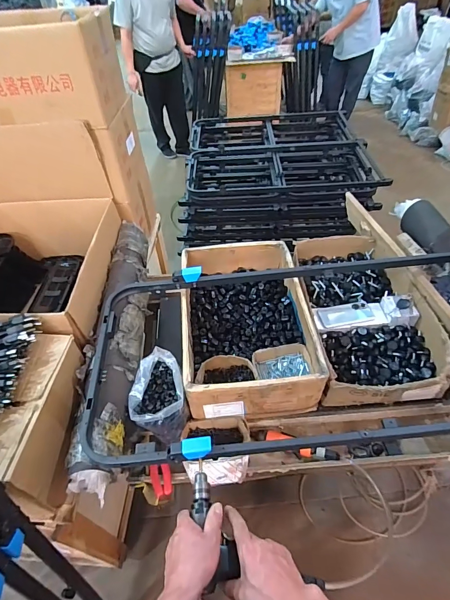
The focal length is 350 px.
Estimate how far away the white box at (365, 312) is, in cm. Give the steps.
Edges: (313, 318), (417, 310)
Actual size ≈ 31.2 cm
Size in the image = √((417 - 313)² + (318 - 310)²) = 104 px
Depth = focal length × actual size / size in the image = 350 × 31.2 / 104 = 105.0 cm
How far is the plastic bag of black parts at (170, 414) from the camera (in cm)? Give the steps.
Edges: (159, 347), (159, 440)
Actual size ≈ 23.8 cm
Size in the image = 440 - 347 = 93 px
Depth = focal length × actual size / size in the image = 350 × 23.8 / 93 = 89.6 cm
